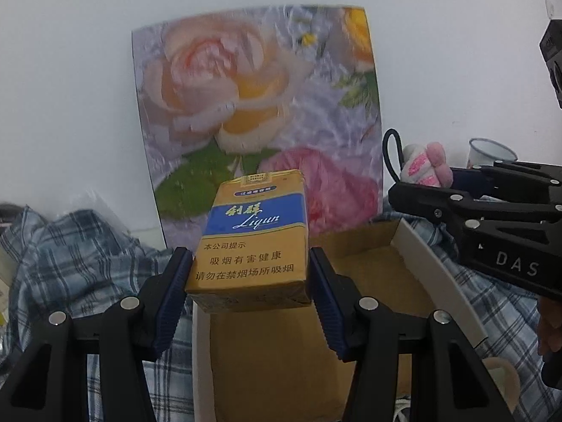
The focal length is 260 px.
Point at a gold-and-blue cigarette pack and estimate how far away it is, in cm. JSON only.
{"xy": [251, 242], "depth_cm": 11.3}
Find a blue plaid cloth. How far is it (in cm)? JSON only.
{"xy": [80, 251], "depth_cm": 27.6}
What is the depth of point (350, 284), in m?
0.08
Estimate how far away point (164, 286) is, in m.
0.08
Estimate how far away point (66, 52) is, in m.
0.26
